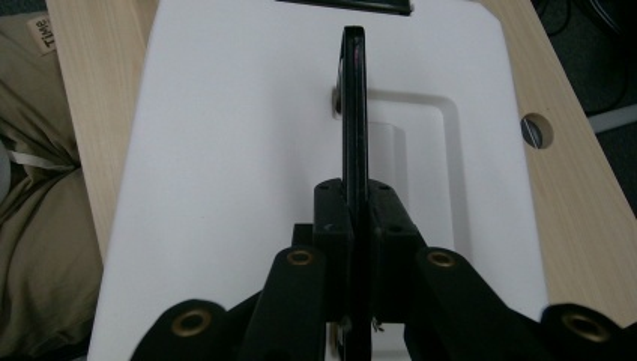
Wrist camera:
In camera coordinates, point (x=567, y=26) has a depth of 53 inches.
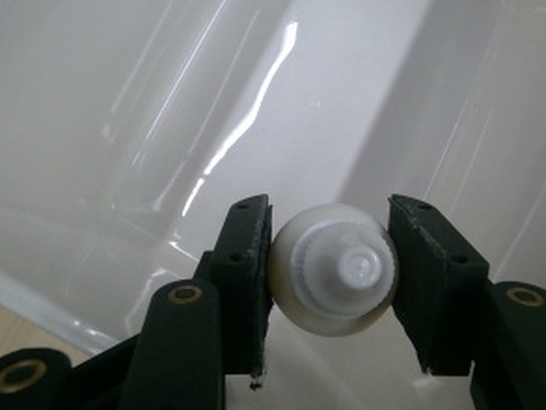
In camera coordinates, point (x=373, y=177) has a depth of 8 inches.
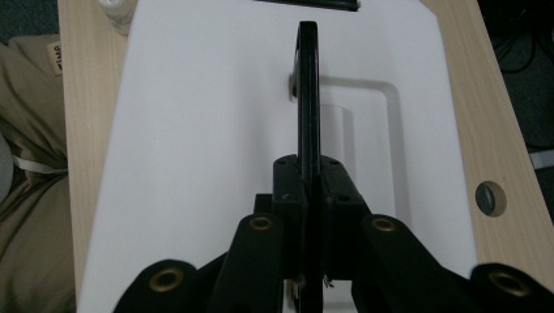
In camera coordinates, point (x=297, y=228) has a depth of 3 inches.
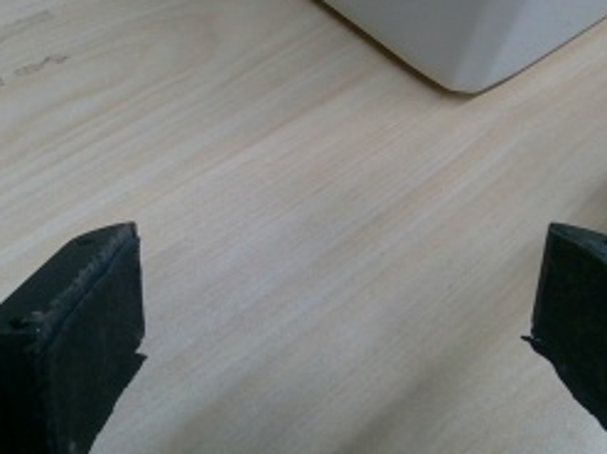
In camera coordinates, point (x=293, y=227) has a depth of 6 inches.
